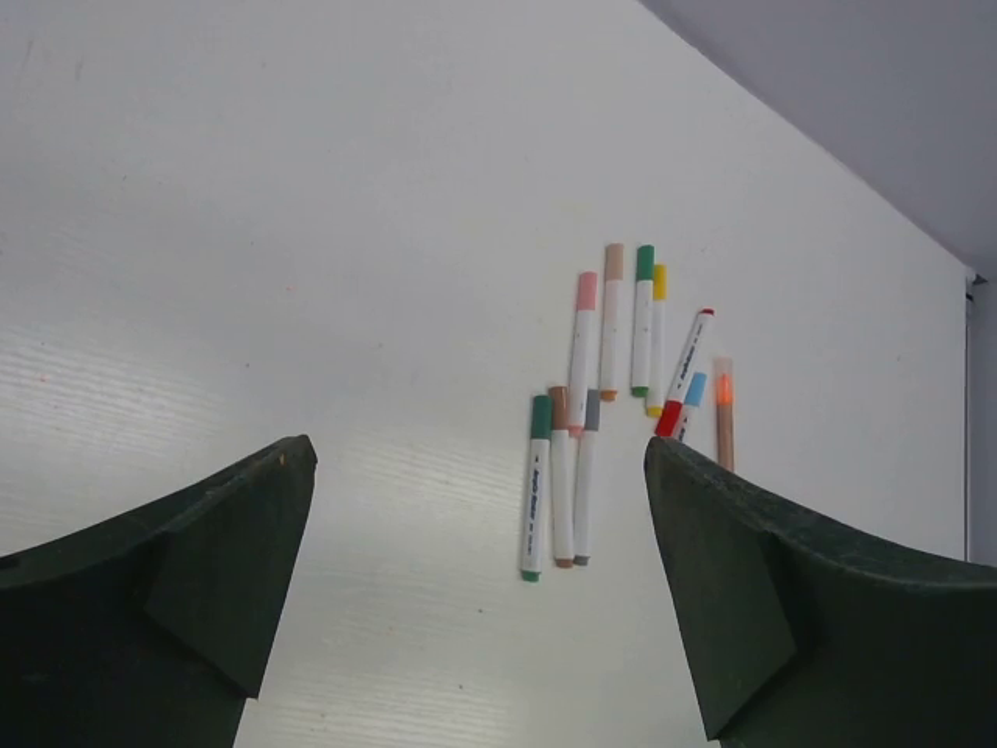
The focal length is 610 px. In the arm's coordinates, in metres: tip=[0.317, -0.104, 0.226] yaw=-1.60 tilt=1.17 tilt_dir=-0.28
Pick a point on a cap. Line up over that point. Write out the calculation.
Cap: pixel (645, 253)
Where the gripper would land: (297, 484)
Gap right in the picture ≈ 0.251 m
Gap up in the picture ≈ 0.183 m
Picture right, in the arm's axes = (cos(yaw), sin(yaw)) = (cos(-1.60), sin(-1.60)) = (-0.029, -1.000)
Picture up, in the arm's axes = (-sin(yaw), cos(yaw)) = (1.000, -0.029)
Move = gap right × picture right + gap up × picture up = 0.251 × (-0.029, -1.000) + 0.183 × (1.000, -0.029) = (0.176, -0.256) m
Target = tip + move = (0.317, -0.104) + (0.176, -0.256) = (0.493, -0.360) m
Length of the move = √(0.176² + (-0.256)²) = 0.311 m
Lined up before the move (within 0.02 m)? 0.311 ≥ 0.02, so no
